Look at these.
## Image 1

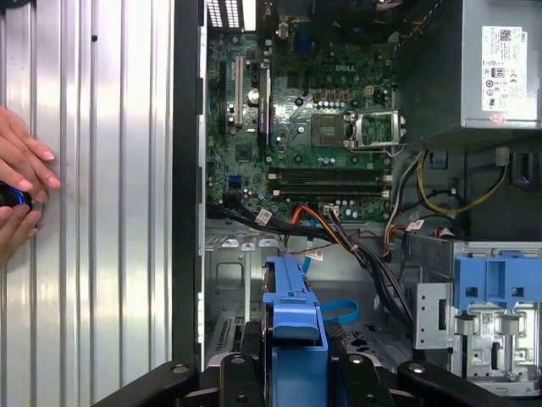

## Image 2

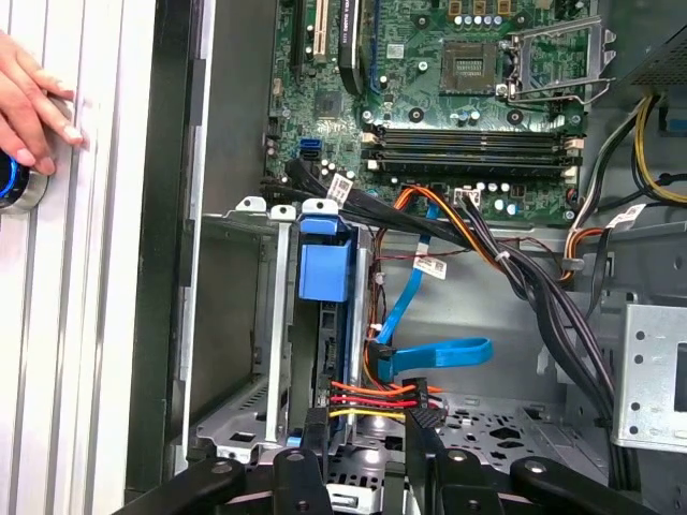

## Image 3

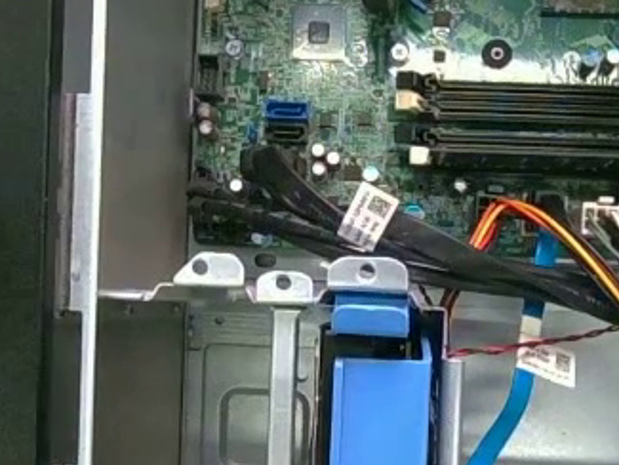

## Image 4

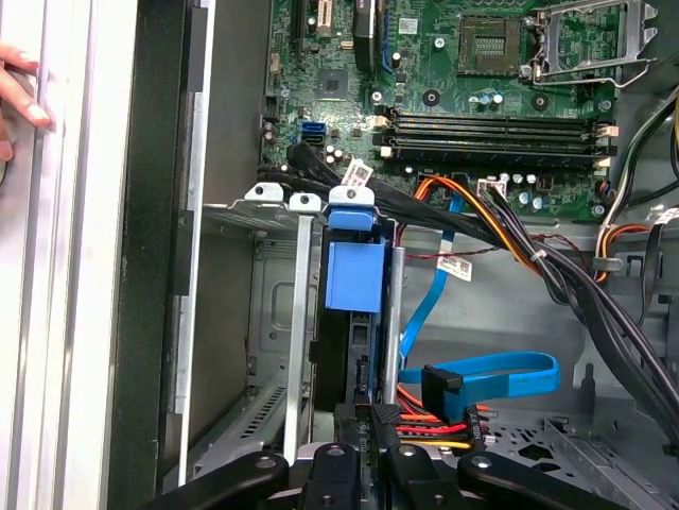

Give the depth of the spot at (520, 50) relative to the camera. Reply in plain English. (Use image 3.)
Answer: It's 0.306 m away.
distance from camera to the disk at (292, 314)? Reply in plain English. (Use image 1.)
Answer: Depth: 0.131 m.
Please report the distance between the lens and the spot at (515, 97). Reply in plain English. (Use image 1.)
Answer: Roughly 0.308 m.
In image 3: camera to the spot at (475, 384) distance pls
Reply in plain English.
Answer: I'd estimate 0.312 m.
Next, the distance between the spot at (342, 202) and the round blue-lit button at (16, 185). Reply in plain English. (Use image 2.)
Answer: Roughly 0.307 m.
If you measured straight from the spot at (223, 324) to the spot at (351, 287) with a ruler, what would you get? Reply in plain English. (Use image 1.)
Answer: Straight line: 0.184 m.
